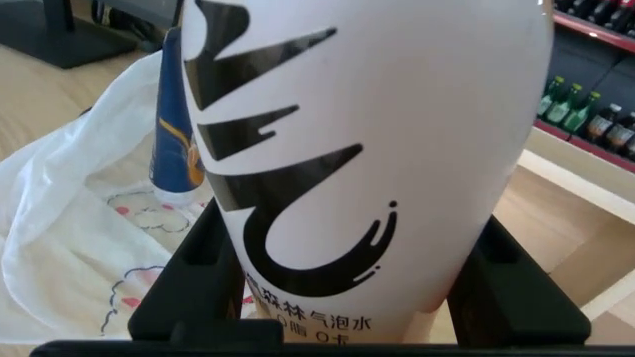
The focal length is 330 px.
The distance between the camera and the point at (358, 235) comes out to 2.6 inches.
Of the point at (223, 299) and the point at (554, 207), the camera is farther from the point at (554, 207).
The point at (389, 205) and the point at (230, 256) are 1.7 inches apart.
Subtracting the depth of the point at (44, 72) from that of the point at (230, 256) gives -16.7 inches.
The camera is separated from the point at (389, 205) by 2.5 inches.
